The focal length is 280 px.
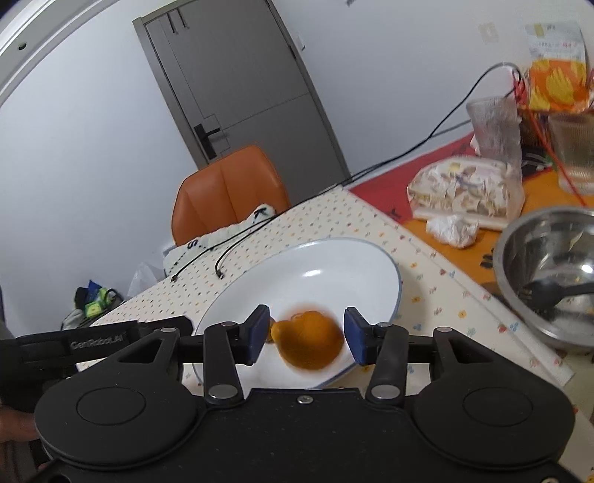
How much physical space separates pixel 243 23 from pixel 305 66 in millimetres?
516

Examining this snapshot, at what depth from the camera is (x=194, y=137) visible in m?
1.513

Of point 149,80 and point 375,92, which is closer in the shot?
point 375,92

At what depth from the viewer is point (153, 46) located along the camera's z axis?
120.9cm

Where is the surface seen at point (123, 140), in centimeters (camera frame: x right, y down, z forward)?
(-115.6, -66.5, 139.1)

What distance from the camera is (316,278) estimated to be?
305 millimetres

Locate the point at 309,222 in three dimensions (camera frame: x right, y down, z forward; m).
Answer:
(0.007, -0.041, 0.487)

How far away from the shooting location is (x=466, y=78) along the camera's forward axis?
568 mm

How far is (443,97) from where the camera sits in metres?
0.697

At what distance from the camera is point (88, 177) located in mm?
1387

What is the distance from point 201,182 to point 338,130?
1.012 metres

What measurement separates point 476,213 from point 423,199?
0.075 meters

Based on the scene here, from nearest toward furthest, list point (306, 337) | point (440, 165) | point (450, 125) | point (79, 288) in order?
point (306, 337) → point (440, 165) → point (450, 125) → point (79, 288)

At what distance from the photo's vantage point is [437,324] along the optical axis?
0.658ft

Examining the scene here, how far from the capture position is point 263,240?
50.9 cm

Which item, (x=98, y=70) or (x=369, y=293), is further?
(x=98, y=70)

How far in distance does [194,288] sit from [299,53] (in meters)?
1.648

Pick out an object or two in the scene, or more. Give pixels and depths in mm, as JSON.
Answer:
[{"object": "orange fruit", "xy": [310, 340], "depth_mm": 120}, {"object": "steel bowl", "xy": [531, 257], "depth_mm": 172}]
